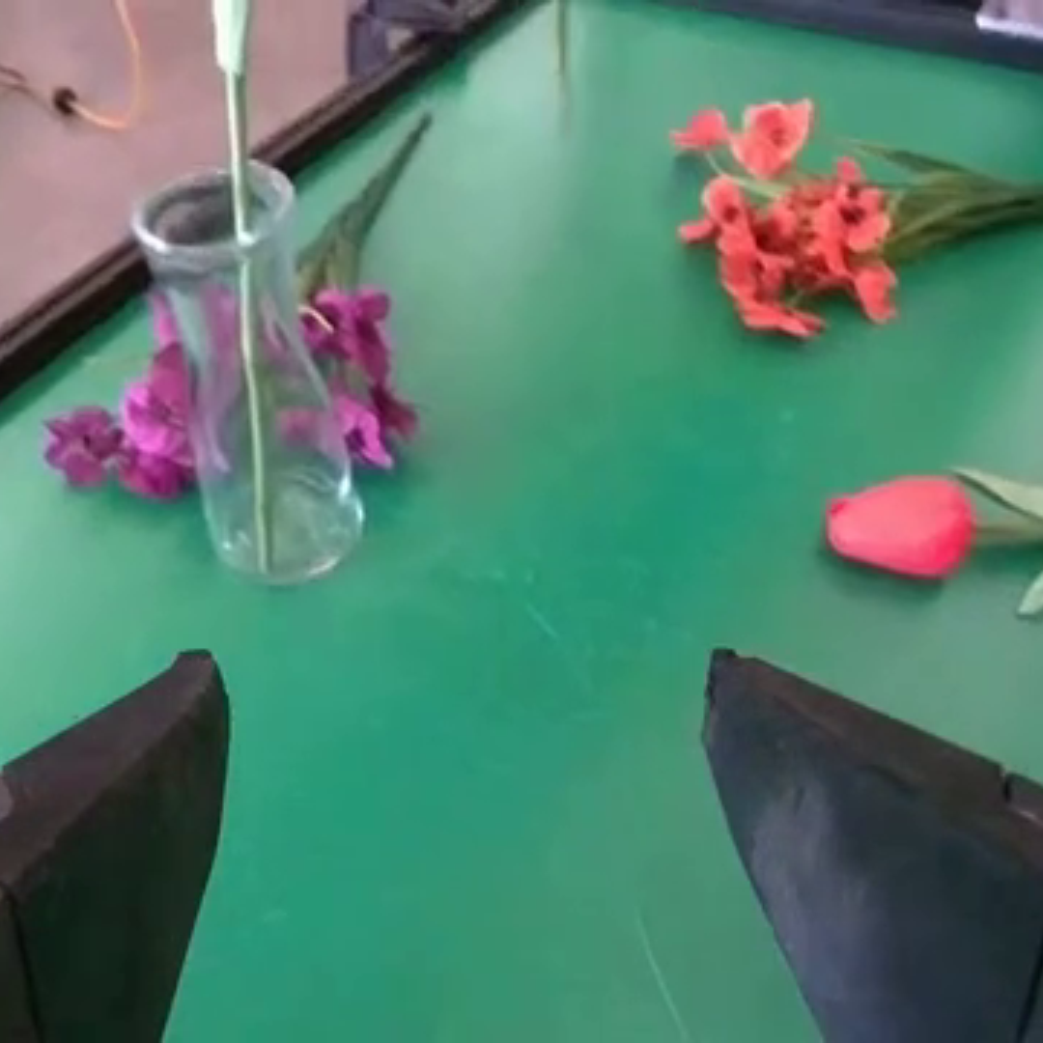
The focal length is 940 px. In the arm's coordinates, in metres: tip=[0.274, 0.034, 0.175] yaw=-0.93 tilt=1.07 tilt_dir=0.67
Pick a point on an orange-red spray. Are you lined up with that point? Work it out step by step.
Orange-red spray: at (792, 239)
Where the gripper would land if lowered vertically: below the picture
Error right in the picture: about 0.162 m
Error up in the picture: about 0.311 m
Picture right, in the arm's axes = (cos(yaw), sin(yaw)) = (cos(-0.93), sin(-0.93)) = (0.598, -0.802)
Picture up, in the arm's axes = (-sin(yaw), cos(yaw)) = (0.802, 0.598)
Move = error right * picture right + error up * picture up = 0.162 * (0.598, -0.802) + 0.311 * (0.802, 0.598) = (0.346, 0.056) m
Target = tip + move = (0.274, 0.034) + (0.346, 0.056) = (0.620, 0.090) m
Distance to move = sqrt(0.346^2 + 0.056^2) = 0.351 m
Lined up (within 0.02 m)? 0.351 >= 0.02, so no
